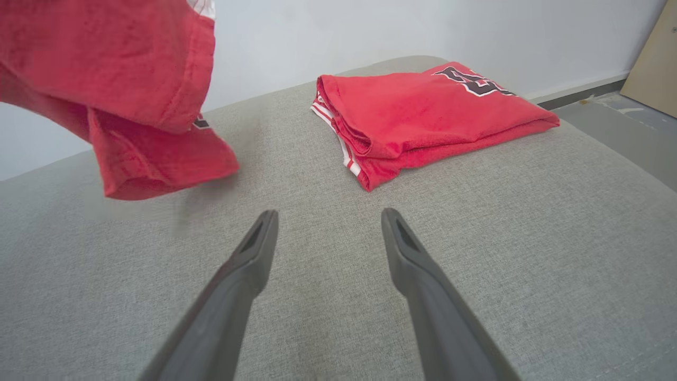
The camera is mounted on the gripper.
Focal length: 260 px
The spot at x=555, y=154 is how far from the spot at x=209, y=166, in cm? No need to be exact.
About 31 centimeters.
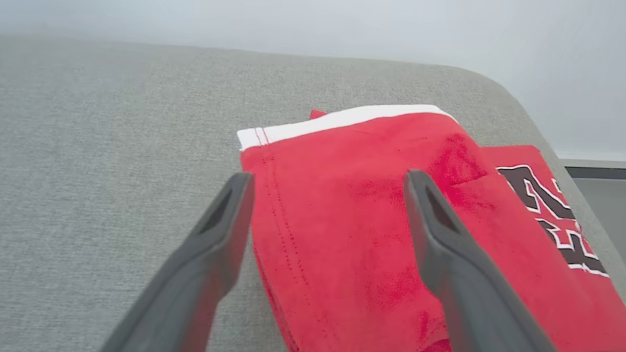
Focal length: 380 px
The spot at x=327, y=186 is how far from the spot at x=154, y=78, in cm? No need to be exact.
About 22 centimeters.
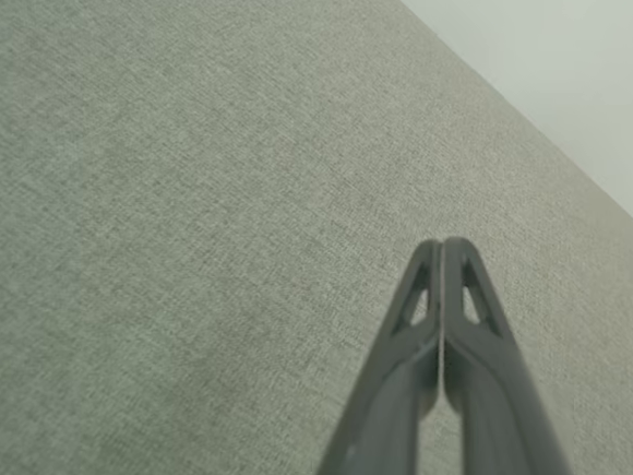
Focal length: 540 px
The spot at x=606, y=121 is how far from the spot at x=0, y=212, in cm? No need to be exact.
About 59 centimeters.
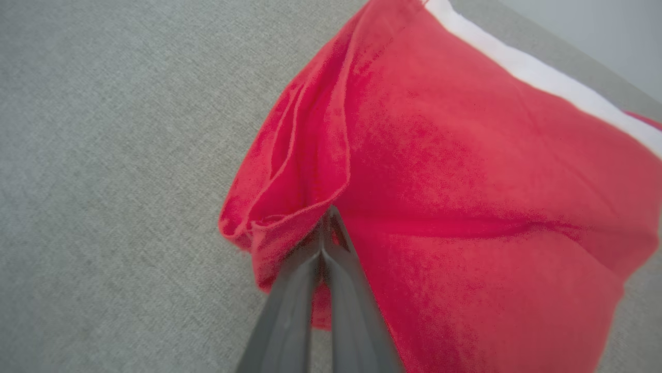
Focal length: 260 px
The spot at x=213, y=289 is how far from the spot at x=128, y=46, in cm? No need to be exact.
About 16 centimeters.
